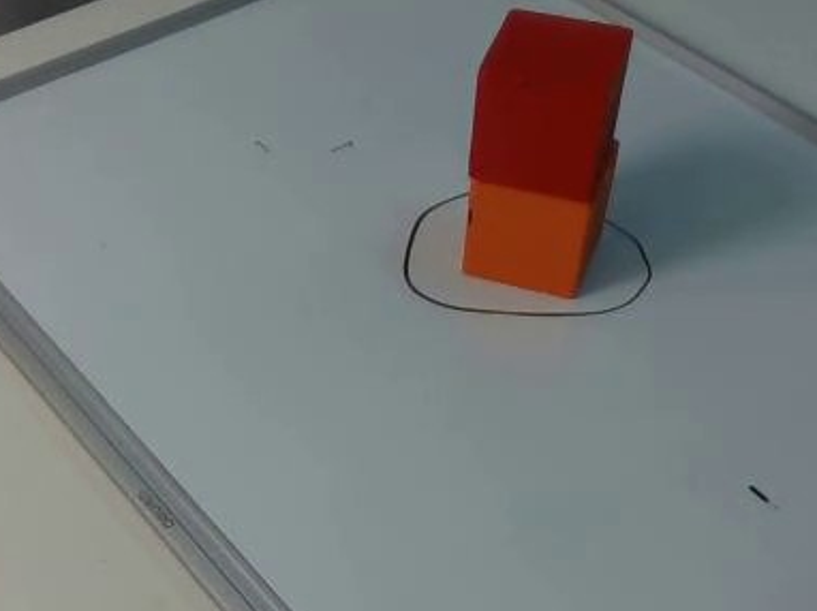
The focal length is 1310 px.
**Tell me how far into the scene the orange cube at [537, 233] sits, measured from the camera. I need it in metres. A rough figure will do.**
0.54 m.

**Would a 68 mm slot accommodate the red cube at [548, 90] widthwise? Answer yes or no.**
Yes.

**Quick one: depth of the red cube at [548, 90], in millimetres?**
498 mm.

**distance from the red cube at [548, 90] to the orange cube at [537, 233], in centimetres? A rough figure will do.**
6 cm.

